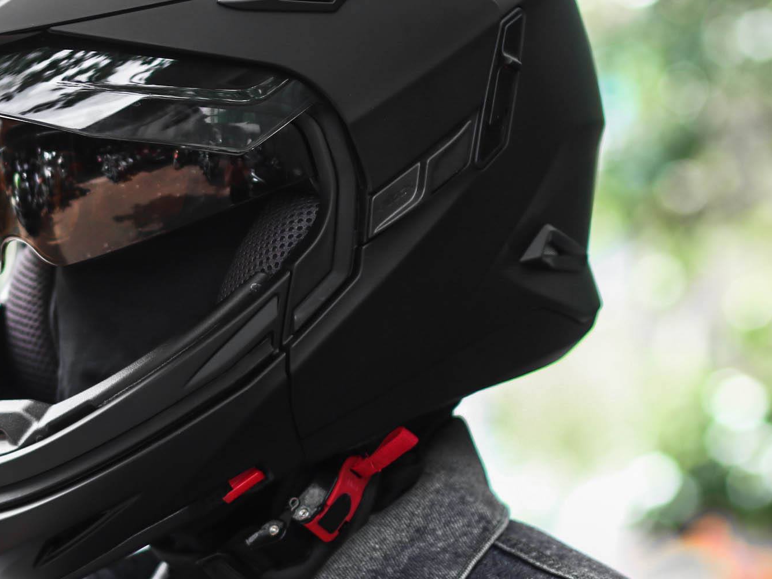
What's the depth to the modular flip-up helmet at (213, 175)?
Around 666 millimetres.
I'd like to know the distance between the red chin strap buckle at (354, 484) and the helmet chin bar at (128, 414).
My estimate is 98 millimetres.
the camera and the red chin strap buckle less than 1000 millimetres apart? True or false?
True
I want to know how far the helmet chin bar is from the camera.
The camera is 657 millimetres from the helmet chin bar.
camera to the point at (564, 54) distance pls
735 millimetres or so.
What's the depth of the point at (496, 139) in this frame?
The point at (496, 139) sits about 706 millimetres away.
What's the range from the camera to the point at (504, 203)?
Roughly 712 millimetres.
